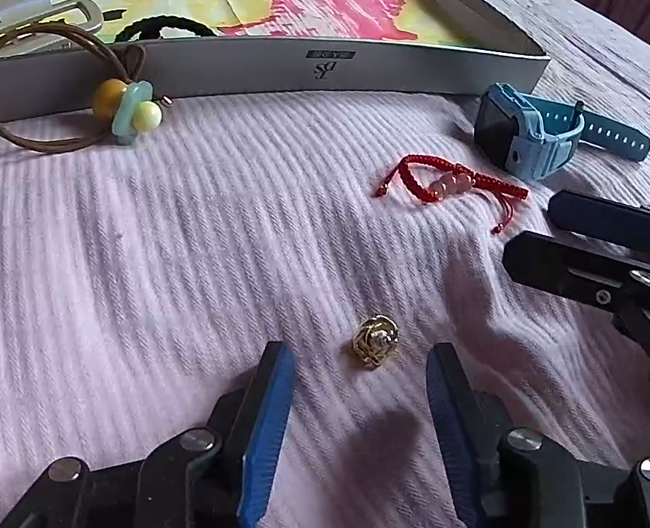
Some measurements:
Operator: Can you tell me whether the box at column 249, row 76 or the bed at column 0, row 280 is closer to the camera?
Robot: bed
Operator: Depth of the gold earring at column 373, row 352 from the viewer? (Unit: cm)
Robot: 12.8
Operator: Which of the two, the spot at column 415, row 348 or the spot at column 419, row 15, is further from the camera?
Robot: spot at column 419, row 15
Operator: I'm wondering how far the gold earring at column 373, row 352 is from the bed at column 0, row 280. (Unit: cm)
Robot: 10.9
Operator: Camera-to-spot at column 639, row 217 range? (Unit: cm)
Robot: 15.8
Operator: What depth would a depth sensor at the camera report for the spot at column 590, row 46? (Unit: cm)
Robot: 32.6
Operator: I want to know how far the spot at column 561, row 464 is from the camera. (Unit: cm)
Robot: 6.5
